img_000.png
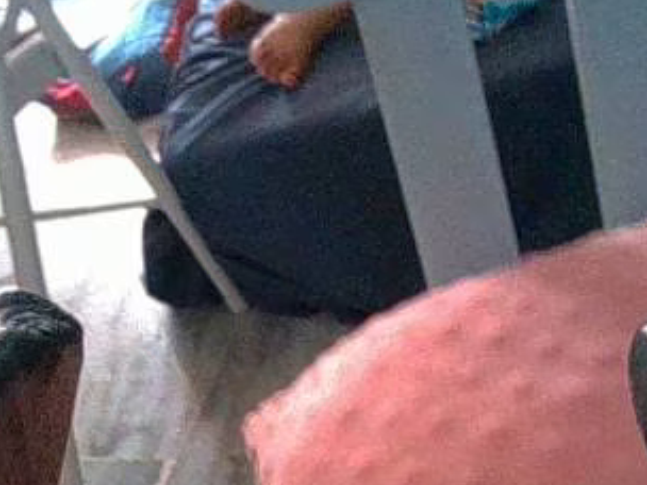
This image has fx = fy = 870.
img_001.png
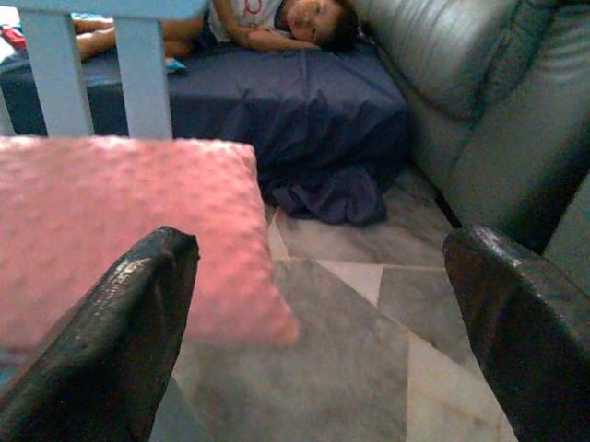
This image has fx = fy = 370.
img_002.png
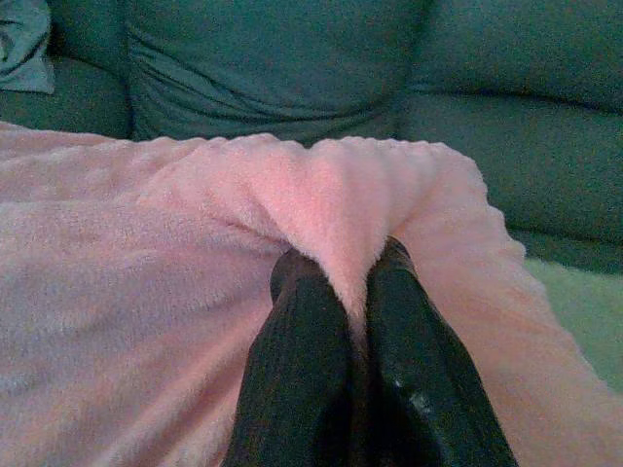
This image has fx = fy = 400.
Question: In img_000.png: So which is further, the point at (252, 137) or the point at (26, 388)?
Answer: the point at (252, 137)

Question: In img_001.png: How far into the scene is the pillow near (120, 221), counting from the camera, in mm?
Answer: 284mm

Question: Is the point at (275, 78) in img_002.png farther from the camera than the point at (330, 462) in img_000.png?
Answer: yes

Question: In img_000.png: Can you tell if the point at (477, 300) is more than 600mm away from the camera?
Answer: no

